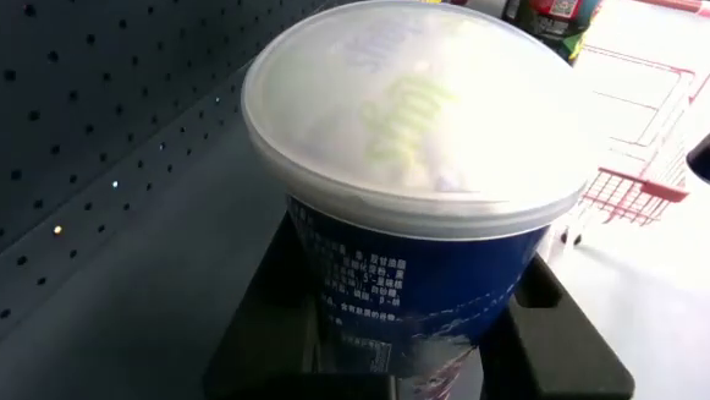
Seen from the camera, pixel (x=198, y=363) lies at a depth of 25.5 cm.
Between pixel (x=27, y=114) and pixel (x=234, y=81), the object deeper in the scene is pixel (x=234, y=81).
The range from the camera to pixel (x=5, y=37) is 21.5 cm.
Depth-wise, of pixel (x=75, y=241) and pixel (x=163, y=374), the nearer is pixel (x=163, y=374).
